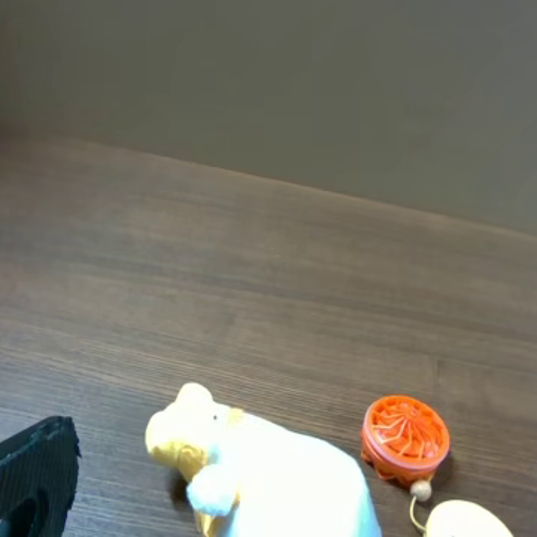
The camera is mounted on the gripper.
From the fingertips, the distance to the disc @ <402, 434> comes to 8.2 in.
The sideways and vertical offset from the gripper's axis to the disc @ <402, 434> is 2.1 in right and 5.6 in down.
